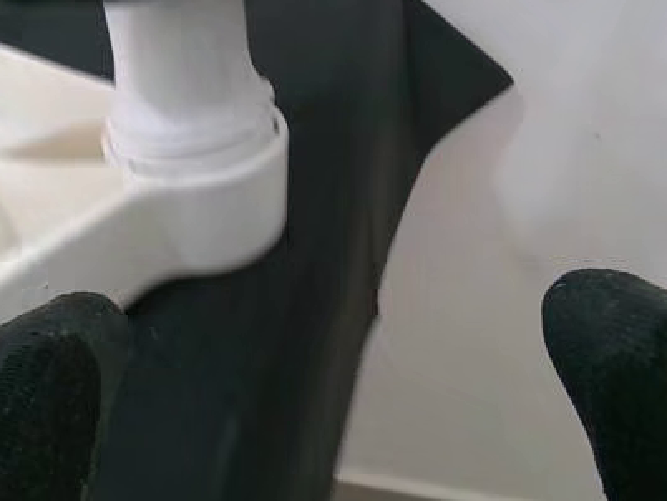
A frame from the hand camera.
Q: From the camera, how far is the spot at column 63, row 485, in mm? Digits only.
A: 72
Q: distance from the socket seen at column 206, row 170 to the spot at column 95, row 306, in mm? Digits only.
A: 113
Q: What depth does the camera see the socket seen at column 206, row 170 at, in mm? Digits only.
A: 201
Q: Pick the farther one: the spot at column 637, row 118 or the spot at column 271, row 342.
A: spot at column 637, row 118
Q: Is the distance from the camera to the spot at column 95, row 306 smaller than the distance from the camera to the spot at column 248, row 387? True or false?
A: True
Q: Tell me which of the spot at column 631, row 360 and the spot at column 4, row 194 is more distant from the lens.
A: spot at column 4, row 194
